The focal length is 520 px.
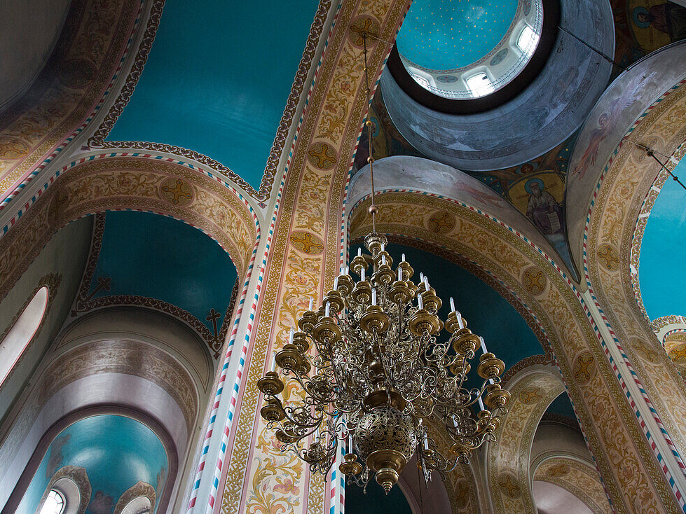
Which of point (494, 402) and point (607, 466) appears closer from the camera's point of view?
point (494, 402)

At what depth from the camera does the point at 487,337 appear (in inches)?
359

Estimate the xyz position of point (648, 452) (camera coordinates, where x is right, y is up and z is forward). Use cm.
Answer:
(308, -197, 534)

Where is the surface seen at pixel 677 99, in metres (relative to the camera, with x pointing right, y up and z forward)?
(4.38, 2.07, 6.95)

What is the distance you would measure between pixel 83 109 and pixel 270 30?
7.93 ft

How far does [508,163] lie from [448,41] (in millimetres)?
3544

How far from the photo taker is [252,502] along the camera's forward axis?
10.8 feet

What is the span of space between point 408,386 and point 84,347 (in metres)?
6.08

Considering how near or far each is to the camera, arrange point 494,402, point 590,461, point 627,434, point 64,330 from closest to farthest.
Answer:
point 494,402
point 627,434
point 64,330
point 590,461

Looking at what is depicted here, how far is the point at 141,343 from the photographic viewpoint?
303 inches

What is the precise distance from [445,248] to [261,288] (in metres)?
3.95

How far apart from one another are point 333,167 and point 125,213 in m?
3.24

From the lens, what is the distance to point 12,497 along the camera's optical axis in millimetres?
7497

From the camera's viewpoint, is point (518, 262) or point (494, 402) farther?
point (518, 262)

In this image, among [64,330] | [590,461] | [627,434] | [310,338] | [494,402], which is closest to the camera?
[494,402]

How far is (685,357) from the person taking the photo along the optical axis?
837 centimetres

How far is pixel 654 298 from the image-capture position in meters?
8.01

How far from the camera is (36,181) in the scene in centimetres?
479

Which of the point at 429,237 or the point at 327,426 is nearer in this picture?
the point at 327,426

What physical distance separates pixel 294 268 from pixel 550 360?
16.9 feet

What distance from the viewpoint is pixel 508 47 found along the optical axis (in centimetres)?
990

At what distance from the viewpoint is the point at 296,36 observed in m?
6.47

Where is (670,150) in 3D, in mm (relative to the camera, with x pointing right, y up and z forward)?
(4469, 1451, 7249)
